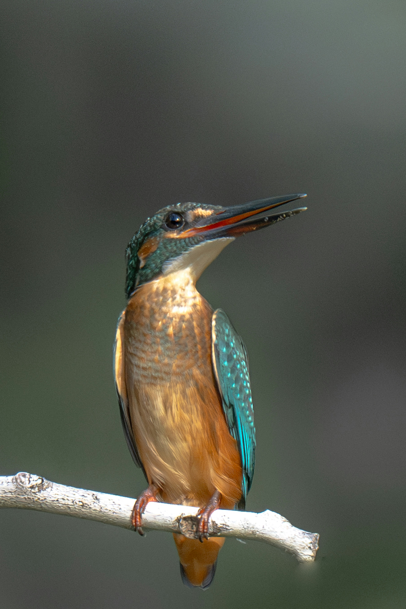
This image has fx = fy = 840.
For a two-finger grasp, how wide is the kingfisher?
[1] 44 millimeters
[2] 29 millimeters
1
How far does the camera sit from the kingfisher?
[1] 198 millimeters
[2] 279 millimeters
2
